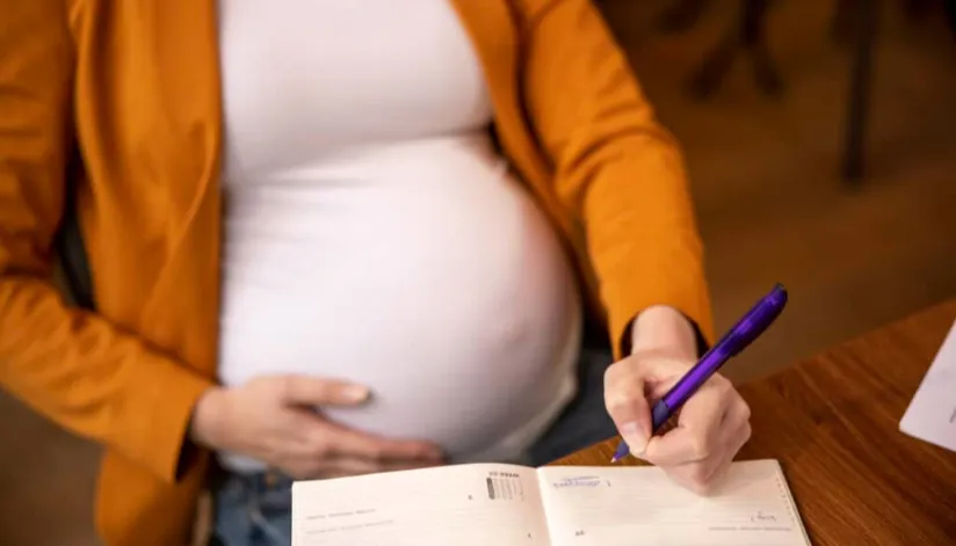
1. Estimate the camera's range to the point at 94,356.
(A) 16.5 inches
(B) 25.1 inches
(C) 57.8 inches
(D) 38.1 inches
(D)
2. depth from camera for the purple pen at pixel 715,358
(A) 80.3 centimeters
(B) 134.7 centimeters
(A)
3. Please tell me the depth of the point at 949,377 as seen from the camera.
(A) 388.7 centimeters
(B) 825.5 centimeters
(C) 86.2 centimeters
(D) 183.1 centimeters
(C)
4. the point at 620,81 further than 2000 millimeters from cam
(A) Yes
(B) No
(B)
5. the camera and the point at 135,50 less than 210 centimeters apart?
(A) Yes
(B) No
(A)
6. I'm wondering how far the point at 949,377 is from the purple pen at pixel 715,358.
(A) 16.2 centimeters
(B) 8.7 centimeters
(A)
